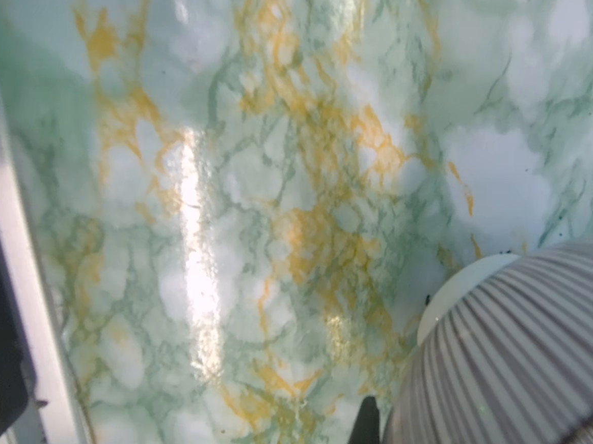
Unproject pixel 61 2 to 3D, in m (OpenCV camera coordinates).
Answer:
(-0.052, -0.048, 0.098)

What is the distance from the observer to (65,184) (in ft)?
0.36

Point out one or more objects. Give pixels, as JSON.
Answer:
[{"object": "tilted striped ribbed bowl", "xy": [588, 372]}]

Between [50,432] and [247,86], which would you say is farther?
[50,432]

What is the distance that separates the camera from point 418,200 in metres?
0.10

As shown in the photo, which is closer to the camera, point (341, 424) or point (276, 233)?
point (276, 233)

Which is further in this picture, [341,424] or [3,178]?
[341,424]

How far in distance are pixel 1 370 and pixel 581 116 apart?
186 mm

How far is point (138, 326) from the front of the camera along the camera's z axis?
0.402 feet

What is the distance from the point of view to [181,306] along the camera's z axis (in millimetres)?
120

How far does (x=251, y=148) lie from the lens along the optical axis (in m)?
0.10

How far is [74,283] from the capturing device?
11.9 centimetres

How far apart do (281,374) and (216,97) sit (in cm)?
8.7

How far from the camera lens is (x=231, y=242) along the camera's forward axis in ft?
0.37

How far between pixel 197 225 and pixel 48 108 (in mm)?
43

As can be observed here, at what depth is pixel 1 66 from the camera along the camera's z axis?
103 millimetres

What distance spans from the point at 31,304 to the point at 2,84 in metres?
0.06

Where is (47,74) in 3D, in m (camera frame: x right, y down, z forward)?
(-0.058, -0.034, 0.103)
